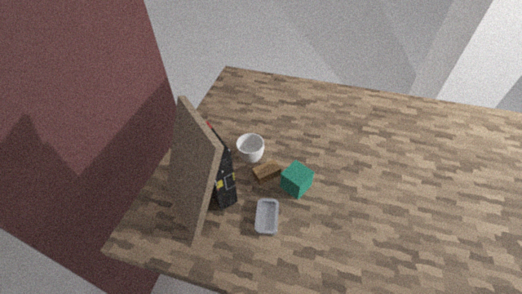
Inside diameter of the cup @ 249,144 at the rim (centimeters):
6.0
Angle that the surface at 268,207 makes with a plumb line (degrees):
89
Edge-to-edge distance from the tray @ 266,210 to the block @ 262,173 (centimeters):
4.2
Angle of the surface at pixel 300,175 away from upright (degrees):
90
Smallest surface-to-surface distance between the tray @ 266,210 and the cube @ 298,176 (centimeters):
3.7
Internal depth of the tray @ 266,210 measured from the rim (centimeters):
0.8
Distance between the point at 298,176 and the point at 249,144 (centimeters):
16.7
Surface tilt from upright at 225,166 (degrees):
0
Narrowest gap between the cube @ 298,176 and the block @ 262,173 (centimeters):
1.9
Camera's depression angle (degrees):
49
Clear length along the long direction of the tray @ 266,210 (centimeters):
6.3
